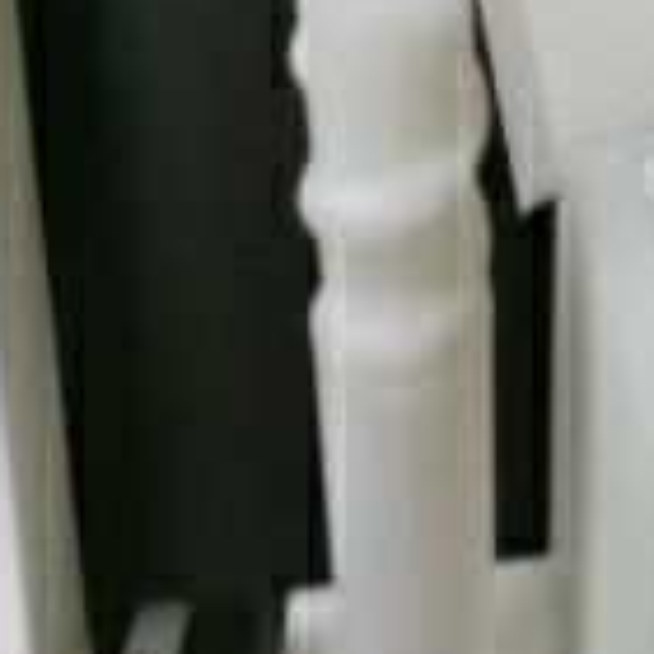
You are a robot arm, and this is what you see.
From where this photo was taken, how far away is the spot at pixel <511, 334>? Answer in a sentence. In this image, the depth of the spot at pixel <511, 334> is roughly 6.5 inches.
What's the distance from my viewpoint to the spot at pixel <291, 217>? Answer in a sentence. As far as I can tell, the spot at pixel <291, 217> is 6.5 inches from the camera.
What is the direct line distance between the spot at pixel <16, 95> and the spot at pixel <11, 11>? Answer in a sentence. In the real scene, the spot at pixel <16, 95> and the spot at pixel <11, 11> are separated by 0.4 inches, point to point.
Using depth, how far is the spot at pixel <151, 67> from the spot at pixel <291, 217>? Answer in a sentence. Going straight from the spot at pixel <151, 67> to the spot at pixel <291, 217> covers 1.4 inches.
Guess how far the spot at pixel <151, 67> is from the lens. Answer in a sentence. The camera depth at the spot at pixel <151, 67> is 6.5 inches.
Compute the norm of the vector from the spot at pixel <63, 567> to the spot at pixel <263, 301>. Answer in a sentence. Going straight from the spot at pixel <63, 567> to the spot at pixel <263, 301> covers 2.0 inches.
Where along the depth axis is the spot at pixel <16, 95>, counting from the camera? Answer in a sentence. The spot at pixel <16, 95> is at a depth of 6.3 inches.
